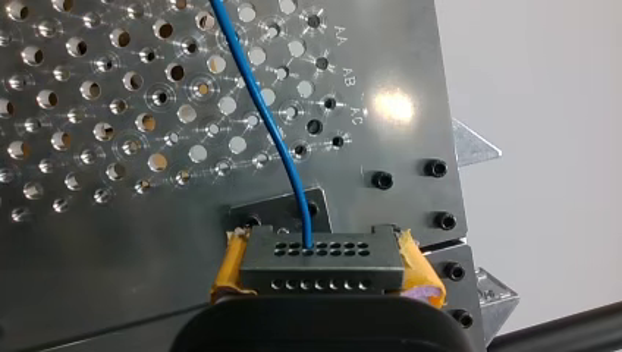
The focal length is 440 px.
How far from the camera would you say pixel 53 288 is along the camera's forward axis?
223mm

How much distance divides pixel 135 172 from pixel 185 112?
1.52 inches

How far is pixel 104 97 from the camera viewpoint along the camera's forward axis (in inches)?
8.26

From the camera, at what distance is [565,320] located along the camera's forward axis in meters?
0.313

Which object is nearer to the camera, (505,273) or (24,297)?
(24,297)

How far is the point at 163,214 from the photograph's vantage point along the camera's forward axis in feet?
0.731

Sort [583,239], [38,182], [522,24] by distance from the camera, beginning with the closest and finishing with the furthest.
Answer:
[38,182]
[522,24]
[583,239]

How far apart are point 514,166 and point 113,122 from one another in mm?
233

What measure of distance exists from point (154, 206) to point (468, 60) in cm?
19.3

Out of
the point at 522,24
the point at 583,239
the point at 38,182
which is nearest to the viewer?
the point at 38,182

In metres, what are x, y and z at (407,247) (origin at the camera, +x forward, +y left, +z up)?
(0.123, -0.026, -0.016)

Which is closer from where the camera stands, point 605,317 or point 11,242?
point 11,242

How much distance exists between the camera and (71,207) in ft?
0.712

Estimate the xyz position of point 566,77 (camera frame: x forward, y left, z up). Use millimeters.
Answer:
(268, -153, 67)

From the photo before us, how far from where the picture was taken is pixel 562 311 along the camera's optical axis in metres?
0.314

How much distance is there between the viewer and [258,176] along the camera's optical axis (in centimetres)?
22.5

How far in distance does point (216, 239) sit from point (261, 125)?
0.064 m

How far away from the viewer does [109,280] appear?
22.6 cm

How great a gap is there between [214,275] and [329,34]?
13.6cm

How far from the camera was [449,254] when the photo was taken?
24.6 centimetres

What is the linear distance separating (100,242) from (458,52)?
221 millimetres

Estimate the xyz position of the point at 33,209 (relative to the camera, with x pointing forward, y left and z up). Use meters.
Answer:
(0.215, 0.136, -0.010)

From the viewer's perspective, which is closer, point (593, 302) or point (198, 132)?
point (198, 132)
